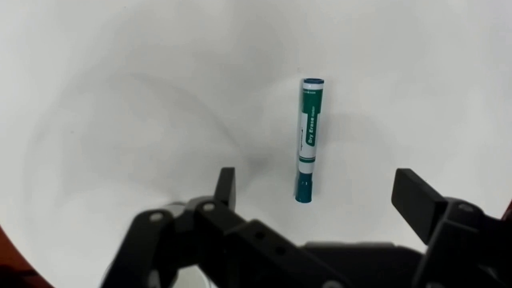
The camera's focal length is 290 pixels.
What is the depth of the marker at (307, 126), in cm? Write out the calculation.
True span ≈ 13.0 cm
Edges: (300, 202), (313, 78)
Span in pixels = √((313 - 300)² + (202 - 78)²) = 125 px
Distance = focal length · true span / span in pixels = 290 · 13.0 / 125 = 30.2 cm
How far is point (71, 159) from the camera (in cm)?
29.5
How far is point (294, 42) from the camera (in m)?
0.270
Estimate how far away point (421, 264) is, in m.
0.078
